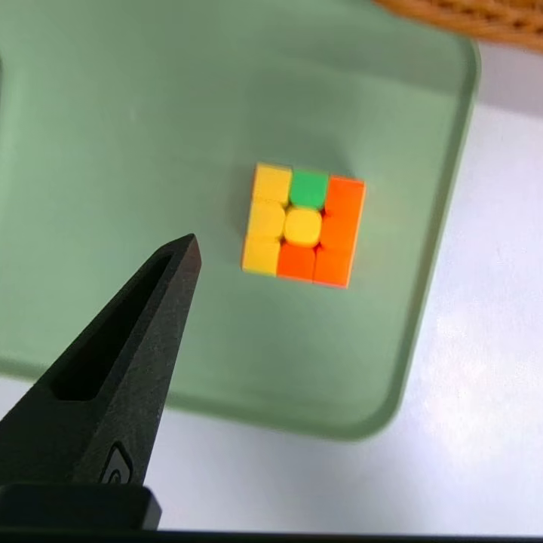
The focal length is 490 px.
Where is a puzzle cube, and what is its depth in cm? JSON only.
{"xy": [304, 225], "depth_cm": 25.4}
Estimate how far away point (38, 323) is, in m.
0.313
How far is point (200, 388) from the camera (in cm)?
32.1
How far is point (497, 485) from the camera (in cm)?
33.6
